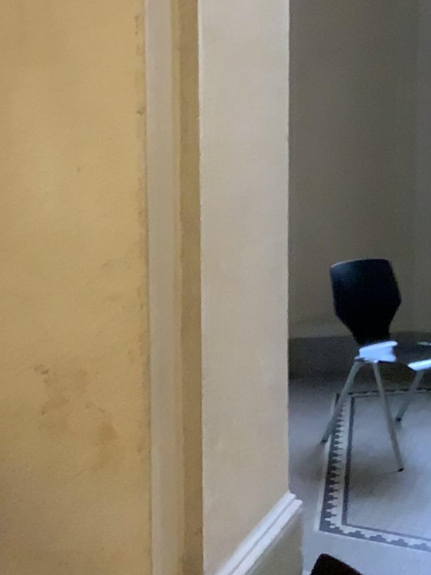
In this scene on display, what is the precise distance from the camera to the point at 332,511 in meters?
3.63

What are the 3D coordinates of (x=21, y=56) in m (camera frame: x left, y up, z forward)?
(0.47, 0.55, 2.18)

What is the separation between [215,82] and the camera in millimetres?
2395

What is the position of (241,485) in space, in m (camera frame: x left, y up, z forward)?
(-0.08, -0.58, 2.81)

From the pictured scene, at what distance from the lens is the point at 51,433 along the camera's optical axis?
235 centimetres

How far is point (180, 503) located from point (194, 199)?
790 millimetres

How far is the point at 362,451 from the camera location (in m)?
4.20

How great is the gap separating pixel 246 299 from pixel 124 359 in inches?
21.8

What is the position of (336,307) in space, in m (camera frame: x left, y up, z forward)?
(-0.58, -0.10, 4.48)

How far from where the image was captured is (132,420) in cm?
229

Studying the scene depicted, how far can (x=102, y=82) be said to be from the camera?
7.06 feet

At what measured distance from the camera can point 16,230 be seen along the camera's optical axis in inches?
89.0

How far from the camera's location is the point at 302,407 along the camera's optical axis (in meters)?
4.82

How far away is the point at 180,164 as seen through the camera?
2.32 m
